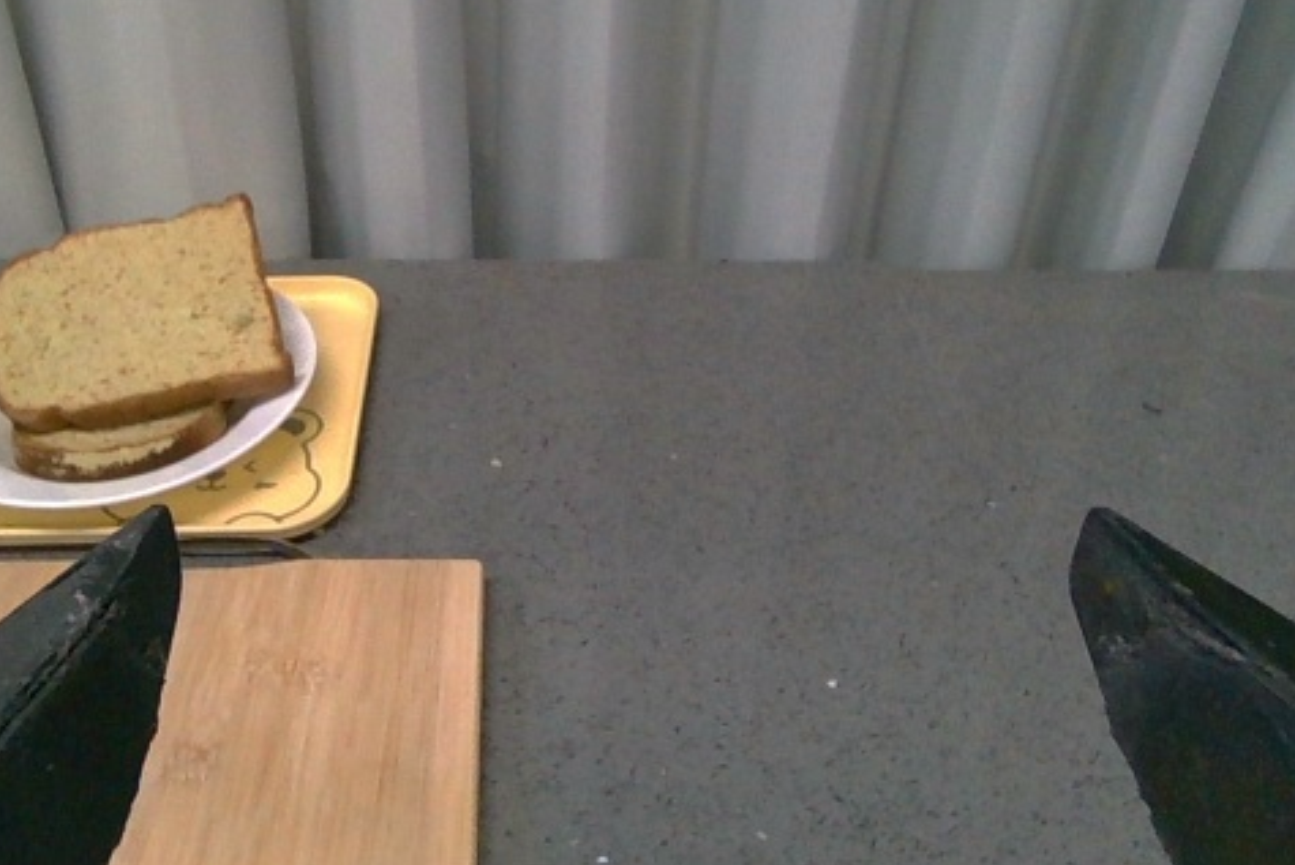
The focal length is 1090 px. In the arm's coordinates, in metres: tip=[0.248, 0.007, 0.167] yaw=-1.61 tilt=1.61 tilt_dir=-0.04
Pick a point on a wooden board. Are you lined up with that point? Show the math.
Wooden board: pixel (309, 770)
Going straight down, the gripper lands: below the picture
Offset right in the picture ≈ -0.088 m
Offset up in the picture ≈ 0.178 m
Picture right, in the arm's axes = (cos(yaw), sin(yaw)) = (cos(-1.61), sin(-1.61)) = (-0.039, -0.999)
Picture up, in the arm's axes = (-sin(yaw), cos(yaw)) = (0.999, -0.039)
Move = offset right · picture right + offset up · picture up = -0.088 · (-0.039, -0.999) + 0.178 · (0.999, -0.039) = (0.181, 0.081) m
Target = tip + move = (0.248, 0.007) + (0.181, 0.081) = (0.429, 0.088) m
Distance to move = √(0.181² + 0.081²) = 0.198 m
Lined up (within 0.02 m)? 0.198 ≥ 0.02, so no
